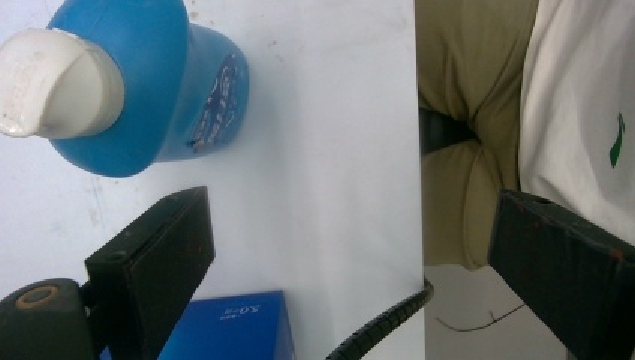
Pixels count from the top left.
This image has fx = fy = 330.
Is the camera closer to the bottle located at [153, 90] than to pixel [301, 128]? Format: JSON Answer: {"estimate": true}
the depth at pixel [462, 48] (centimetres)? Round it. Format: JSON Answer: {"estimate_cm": 36}
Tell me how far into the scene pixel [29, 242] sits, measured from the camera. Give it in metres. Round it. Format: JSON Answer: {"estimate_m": 0.30}
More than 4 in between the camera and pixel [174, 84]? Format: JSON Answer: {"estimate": true}
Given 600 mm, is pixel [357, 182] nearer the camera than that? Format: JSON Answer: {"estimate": true}
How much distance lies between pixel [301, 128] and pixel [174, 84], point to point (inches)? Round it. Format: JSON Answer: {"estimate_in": 7}
